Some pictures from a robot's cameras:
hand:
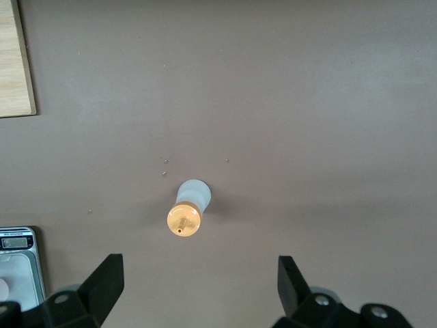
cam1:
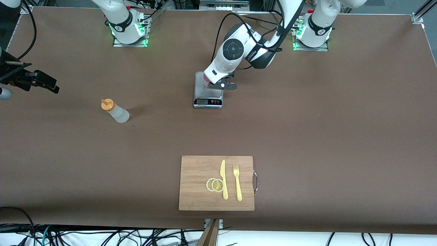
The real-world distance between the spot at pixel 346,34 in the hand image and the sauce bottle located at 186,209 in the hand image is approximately 46 centimeters.
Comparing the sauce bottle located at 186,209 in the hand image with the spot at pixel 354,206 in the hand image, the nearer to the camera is the sauce bottle located at 186,209 in the hand image.
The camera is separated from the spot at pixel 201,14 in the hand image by 52 centimeters.
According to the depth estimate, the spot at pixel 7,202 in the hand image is 59 centimeters from the camera.
